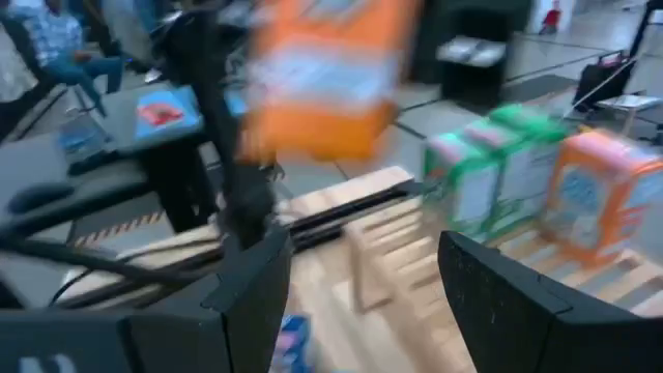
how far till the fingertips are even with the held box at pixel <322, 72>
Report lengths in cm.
Around 0.8 cm forward.

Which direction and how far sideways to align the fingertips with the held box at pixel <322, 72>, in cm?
1.4 cm to the left, more or less.

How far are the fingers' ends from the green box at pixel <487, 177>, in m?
About 0.250 m.

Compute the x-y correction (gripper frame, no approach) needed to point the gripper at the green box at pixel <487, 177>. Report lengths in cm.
You'd move 13.4 cm to the right and 4.7 cm down.

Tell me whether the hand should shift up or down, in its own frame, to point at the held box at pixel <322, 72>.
For pointing at the held box at pixel <322, 72>, the required vertical shift in gripper coordinates is up.

